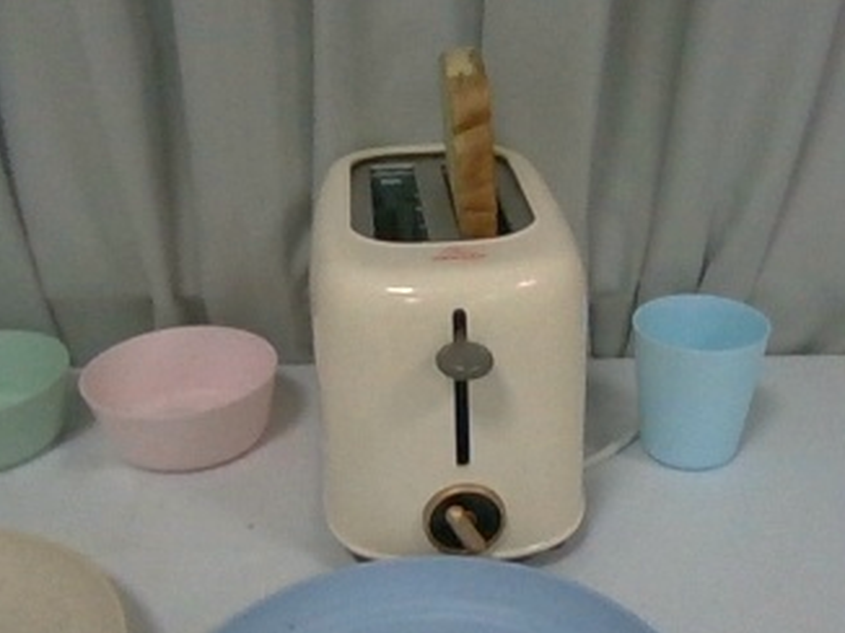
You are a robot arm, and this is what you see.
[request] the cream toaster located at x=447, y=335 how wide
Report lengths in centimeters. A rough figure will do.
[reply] 13 centimeters
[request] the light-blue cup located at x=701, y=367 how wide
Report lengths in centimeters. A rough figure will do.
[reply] 7 centimeters
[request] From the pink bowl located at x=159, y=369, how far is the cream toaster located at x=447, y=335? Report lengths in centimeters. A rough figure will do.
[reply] 29 centimeters
